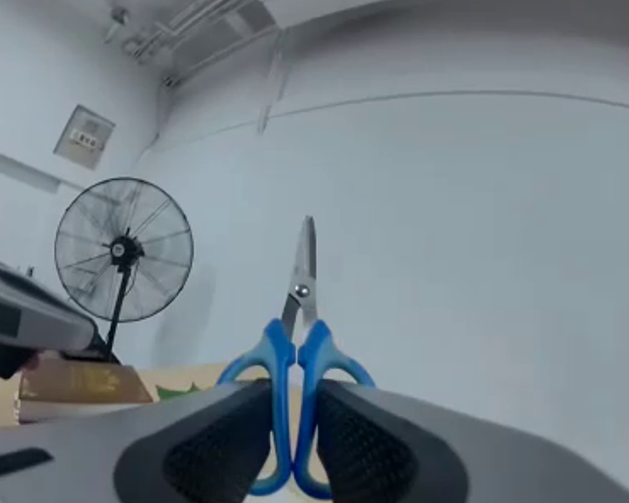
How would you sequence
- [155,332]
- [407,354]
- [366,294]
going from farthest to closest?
[155,332]
[366,294]
[407,354]

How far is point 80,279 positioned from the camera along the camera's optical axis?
104.7 cm

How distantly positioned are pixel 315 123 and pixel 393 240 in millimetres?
840

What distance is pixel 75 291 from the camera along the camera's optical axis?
1025mm

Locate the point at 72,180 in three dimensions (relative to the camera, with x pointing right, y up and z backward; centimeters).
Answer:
(-233.3, 70.0, -183.8)

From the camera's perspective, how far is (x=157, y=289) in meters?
1.245

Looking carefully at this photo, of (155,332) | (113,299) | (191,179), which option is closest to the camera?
(113,299)

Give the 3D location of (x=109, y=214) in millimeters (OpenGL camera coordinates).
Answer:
(-1093, 200, -1129)

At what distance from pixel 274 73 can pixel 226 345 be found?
1.836 metres

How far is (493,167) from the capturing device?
2.888ft

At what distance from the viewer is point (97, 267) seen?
43.70 inches

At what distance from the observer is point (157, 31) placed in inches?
69.18

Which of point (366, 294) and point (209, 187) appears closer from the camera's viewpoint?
point (366, 294)

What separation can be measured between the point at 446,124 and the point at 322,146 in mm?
614

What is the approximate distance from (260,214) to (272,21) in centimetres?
189.0

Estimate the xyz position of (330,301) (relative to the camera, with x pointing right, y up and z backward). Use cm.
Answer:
(6.7, -20.6, -104.2)

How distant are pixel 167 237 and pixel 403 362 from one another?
1.278m

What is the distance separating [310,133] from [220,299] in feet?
3.472

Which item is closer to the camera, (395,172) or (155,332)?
(395,172)

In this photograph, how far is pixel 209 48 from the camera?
6.741ft

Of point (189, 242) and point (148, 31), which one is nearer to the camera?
point (189, 242)

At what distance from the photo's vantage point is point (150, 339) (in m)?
1.550

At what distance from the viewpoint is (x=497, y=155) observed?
88.3 cm
